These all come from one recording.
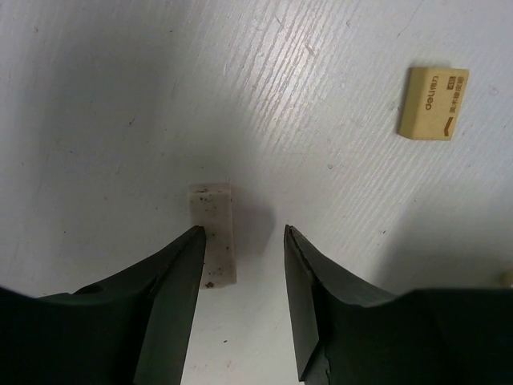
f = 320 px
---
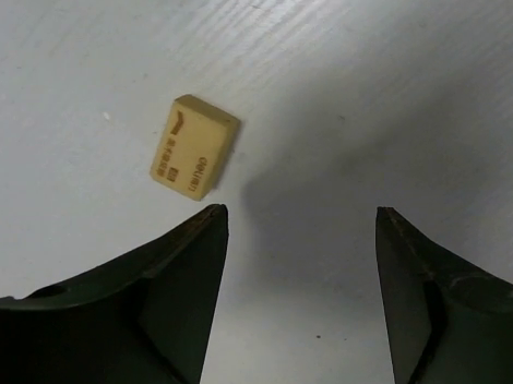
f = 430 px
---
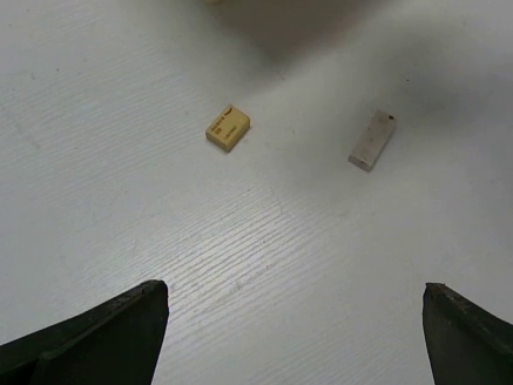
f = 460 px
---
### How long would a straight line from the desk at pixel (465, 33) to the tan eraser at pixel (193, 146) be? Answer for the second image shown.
It's about 3.9 inches.

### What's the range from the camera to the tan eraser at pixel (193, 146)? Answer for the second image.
It's 5.9 inches away.

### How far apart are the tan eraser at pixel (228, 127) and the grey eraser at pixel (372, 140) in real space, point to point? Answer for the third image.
4.8 inches

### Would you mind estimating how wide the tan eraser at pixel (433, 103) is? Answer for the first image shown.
That'd be about 1.0 inches.

